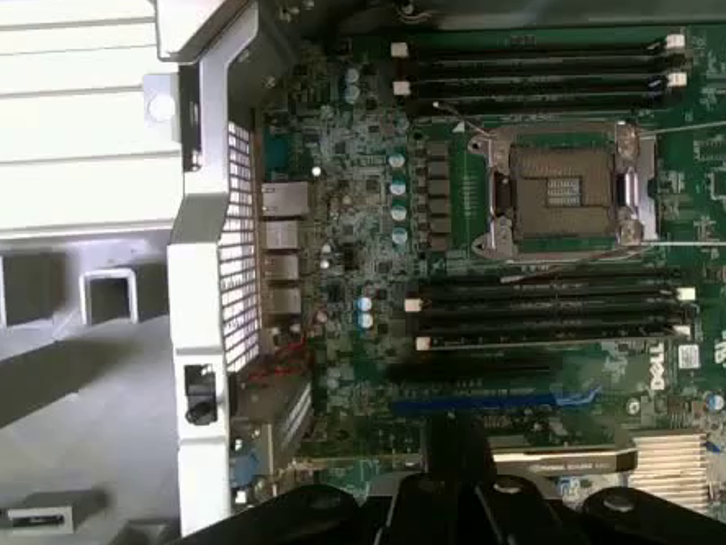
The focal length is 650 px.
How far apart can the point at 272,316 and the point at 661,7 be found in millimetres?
262

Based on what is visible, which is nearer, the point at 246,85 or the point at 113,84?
the point at 246,85

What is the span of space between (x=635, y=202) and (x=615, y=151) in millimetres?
30

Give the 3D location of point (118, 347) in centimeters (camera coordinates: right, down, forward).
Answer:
(-14.2, 4.3, 38.6)

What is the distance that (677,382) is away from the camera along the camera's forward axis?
355 mm

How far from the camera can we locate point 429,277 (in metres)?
0.359

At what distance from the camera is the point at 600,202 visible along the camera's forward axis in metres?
0.345

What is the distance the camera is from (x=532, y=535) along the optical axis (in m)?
0.090

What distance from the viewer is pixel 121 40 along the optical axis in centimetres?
37.6

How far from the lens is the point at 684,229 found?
0.348 meters

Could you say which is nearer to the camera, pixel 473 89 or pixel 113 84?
pixel 473 89

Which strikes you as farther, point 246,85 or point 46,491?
point 46,491

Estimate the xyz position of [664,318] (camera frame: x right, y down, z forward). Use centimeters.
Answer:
(16.7, 2.5, 34.6)

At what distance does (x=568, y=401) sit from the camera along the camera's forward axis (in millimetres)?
344

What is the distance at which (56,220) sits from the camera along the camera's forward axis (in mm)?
387

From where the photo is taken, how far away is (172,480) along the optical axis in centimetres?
38.9

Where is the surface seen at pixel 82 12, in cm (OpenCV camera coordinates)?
(-16.3, -15.2, 37.6)

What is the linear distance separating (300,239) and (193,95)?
0.129 meters

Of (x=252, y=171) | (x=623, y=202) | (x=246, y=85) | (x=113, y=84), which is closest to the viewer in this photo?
(x=246, y=85)

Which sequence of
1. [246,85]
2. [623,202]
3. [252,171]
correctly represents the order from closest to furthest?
1. [246,85]
2. [252,171]
3. [623,202]

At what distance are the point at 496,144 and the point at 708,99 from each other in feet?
0.406

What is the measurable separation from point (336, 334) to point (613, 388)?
0.160 m

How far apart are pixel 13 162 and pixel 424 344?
26.3cm
